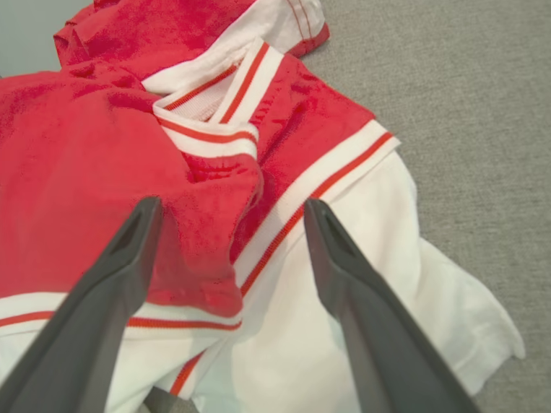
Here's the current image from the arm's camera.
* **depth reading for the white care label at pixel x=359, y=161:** not in frame
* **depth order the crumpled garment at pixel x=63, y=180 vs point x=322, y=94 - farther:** point x=322, y=94
